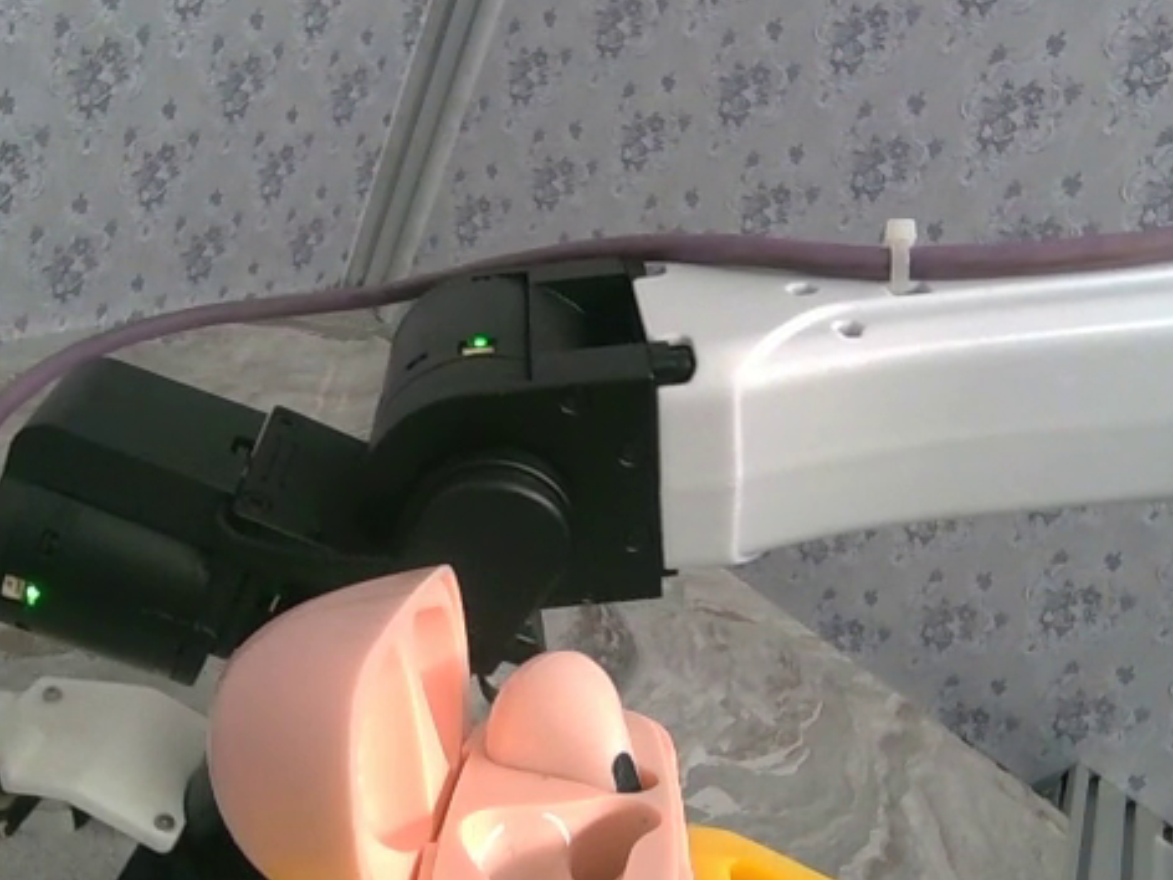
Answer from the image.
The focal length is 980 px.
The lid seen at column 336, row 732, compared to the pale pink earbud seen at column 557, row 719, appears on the left side in the image.
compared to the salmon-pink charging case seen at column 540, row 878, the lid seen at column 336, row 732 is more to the left in this shot.
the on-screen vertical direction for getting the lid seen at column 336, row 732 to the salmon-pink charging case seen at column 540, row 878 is down
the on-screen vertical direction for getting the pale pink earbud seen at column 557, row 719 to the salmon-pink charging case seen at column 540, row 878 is down
